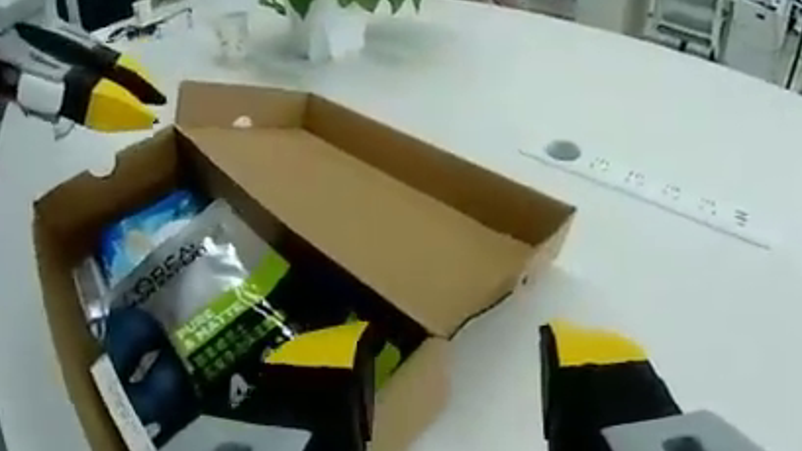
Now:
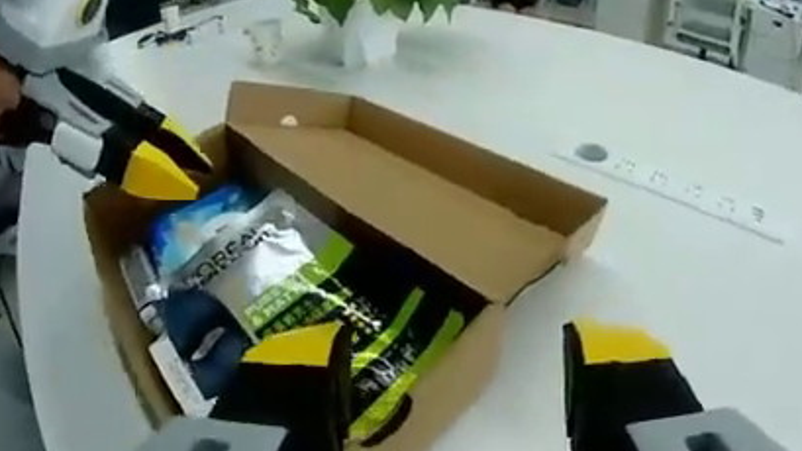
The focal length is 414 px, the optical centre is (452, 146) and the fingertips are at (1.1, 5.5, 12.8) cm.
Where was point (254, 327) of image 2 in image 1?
[187, 351]
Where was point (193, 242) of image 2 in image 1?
[142, 251]
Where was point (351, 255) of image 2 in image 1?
[287, 275]
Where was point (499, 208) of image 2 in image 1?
[460, 215]
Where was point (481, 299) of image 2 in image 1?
[422, 331]
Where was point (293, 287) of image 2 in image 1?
[226, 308]
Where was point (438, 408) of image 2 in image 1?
[388, 439]
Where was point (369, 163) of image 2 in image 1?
[324, 167]
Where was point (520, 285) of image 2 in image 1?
[464, 318]
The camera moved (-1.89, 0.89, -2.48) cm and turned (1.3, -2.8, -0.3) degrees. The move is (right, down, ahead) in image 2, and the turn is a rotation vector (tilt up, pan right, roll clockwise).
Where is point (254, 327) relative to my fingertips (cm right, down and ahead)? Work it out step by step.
Match in image 1: (187, 351)
Lens distortion: too large to triangulate
Depth by eye ≈ 17.6 cm
Right of the camera ≈ -9.9 cm
Down from the camera ≈ 9.1 cm
Offset = (right, down, depth) - fingertips = (-9.9, 9.1, 17.6) - (1.1, 5.5, 12.8) = (-11.0, 3.6, 4.8) cm
Would the fingertips close on that exact spot? no
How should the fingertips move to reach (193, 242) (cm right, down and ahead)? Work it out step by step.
Match in image 1: (142, 251)
Lens distortion: too large to triangulate
Depth by eye ≈ 28.0 cm
Right of the camera ≈ -20.9 cm
Down from the camera ≈ 7.7 cm
Offset = (right, down, depth) - fingertips = (-20.9, 7.7, 28.0) - (1.1, 5.5, 12.8) = (-22.0, 2.2, 15.2) cm
Would the fingertips close on that exact spot? no
